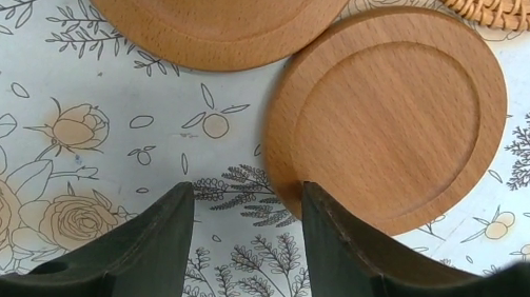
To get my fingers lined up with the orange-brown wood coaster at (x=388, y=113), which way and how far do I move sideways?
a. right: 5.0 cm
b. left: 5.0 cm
a
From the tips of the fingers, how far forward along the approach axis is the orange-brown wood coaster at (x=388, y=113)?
2.0 cm.
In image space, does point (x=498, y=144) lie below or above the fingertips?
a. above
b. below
a
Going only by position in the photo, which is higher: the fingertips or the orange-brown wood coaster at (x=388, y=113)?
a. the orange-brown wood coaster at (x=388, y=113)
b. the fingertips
a
